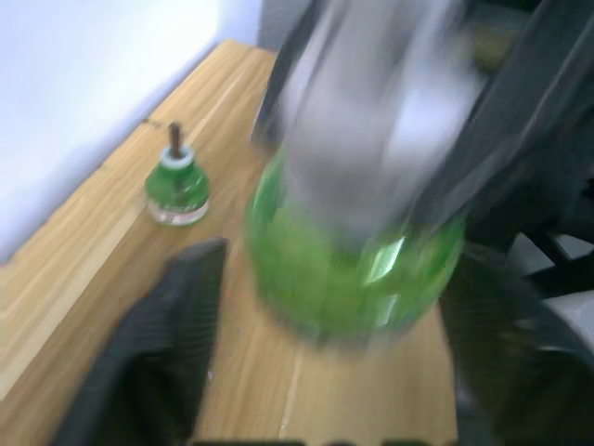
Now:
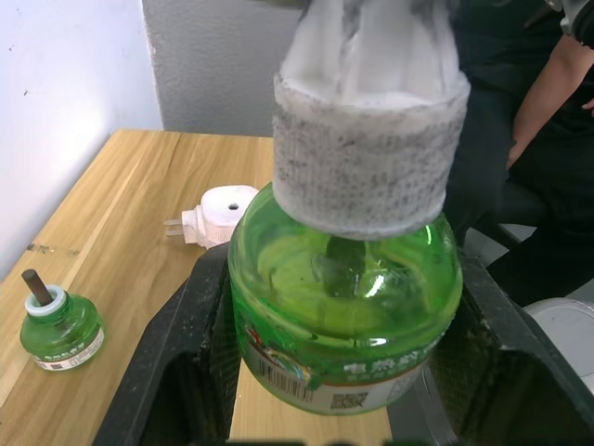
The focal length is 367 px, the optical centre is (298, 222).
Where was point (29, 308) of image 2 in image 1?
[164, 158]
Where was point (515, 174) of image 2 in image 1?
[590, 186]
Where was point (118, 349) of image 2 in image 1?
[218, 221]
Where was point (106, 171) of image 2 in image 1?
[214, 73]
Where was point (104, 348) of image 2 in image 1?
[206, 217]
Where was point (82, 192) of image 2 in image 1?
[192, 86]
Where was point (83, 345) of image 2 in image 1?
[195, 206]
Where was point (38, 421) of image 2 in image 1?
[151, 256]
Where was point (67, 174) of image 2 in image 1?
[181, 66]
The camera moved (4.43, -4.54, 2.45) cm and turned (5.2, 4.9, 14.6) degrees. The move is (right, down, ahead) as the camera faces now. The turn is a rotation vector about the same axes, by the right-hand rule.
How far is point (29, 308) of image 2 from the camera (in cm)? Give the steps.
In image 1: (164, 158)
Lens distortion: too large to triangulate
Estimated depth ≈ 22.4 cm
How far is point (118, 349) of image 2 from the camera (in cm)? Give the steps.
In image 1: (218, 221)
Lens distortion: small
Corrected for the turn = (218, 221) rotated by (-5.2, -4.9, -14.6) degrees = (191, 279)
Disparity in x = 191 - 118 = 73 px
Pixels from centre = 191 - 298 = -107 px
Depth = (focal length * move right - pixels from centre * move ahead) / disparity = (367 * 4.43 - (-107) * 2.45) / 73 = (1625.81 - (-262.15)) / 73 = 1887.96 / 73 = 25.9 cm
